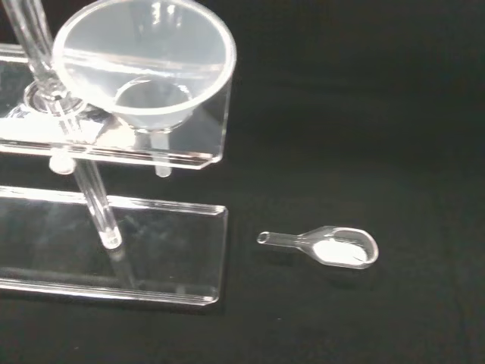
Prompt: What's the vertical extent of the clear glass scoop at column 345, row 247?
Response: About 2.0 cm

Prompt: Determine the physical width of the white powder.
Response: About 1.9 cm

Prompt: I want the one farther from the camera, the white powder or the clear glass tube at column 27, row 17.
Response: The white powder

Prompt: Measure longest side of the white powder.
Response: About 4.8 cm

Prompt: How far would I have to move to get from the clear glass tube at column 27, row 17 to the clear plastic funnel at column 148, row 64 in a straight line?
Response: About 6.8 cm

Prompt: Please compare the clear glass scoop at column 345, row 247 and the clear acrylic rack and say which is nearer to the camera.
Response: The clear acrylic rack

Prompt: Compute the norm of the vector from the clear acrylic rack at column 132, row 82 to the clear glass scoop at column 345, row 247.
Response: About 24.5 cm

